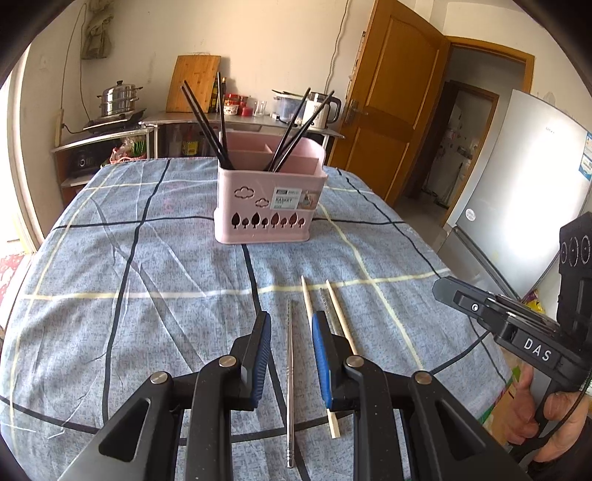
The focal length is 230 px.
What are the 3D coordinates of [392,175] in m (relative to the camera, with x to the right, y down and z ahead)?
(0.833, -0.699, 1.696)

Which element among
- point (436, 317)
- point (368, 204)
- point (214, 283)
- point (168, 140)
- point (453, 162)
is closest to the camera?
point (214, 283)

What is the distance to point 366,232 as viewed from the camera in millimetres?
417

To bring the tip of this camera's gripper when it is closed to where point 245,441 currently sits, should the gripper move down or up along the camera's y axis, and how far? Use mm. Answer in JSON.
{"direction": "down", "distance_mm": 113}

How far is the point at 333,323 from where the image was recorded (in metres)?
0.248

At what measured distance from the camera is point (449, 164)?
110.97 inches

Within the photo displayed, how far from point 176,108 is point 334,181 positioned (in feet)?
4.318

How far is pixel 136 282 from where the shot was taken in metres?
0.223

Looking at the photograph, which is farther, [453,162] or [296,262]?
[453,162]

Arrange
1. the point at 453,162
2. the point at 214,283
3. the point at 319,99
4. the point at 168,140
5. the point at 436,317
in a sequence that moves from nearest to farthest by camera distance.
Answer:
1. the point at 214,283
2. the point at 436,317
3. the point at 319,99
4. the point at 168,140
5. the point at 453,162

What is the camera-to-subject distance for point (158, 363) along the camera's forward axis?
0.548 ft

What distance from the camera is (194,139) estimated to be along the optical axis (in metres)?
1.282

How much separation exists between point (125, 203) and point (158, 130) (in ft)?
3.079

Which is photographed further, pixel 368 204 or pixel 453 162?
pixel 453 162

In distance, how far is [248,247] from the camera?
31.6 cm

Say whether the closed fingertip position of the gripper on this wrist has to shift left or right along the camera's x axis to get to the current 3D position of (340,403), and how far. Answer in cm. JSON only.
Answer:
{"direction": "right", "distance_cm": 1.7}

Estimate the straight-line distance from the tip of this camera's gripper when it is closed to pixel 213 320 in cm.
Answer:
12.1

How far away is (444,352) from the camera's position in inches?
9.39

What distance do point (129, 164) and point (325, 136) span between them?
1.118 metres

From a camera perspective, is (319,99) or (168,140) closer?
(319,99)

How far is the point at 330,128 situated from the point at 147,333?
154.5 centimetres

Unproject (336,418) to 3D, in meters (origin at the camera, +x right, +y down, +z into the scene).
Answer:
(0.039, 0.145, 0.167)

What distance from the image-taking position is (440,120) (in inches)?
87.79

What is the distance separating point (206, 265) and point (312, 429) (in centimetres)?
21.9

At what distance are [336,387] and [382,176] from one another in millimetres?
1891

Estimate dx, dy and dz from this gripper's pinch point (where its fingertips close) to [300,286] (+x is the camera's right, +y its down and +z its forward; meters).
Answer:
(0.009, 0.000, 0.152)

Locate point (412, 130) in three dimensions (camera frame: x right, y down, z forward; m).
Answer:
(0.949, -1.023, 1.422)
